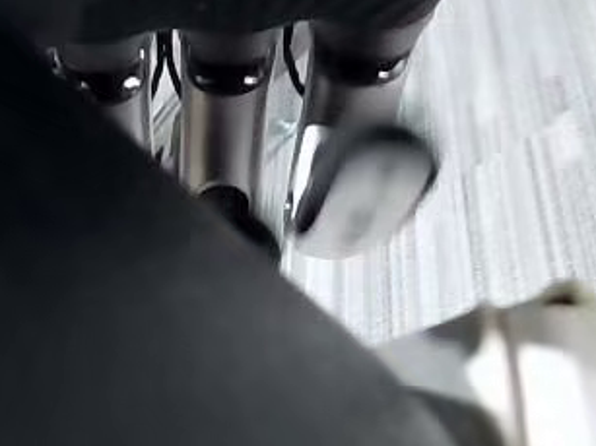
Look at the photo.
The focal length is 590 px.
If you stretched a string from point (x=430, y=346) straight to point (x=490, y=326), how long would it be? 1.4 inches.
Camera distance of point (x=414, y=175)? 5.6 inches.
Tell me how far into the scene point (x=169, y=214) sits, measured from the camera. 2.2 inches.
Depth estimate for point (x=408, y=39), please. 4.2 inches.
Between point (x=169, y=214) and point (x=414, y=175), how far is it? 3.8 inches.
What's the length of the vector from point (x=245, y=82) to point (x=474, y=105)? 37.3 inches.
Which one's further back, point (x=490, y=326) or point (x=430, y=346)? Point (x=490, y=326).
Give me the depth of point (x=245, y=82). 5.4 inches.
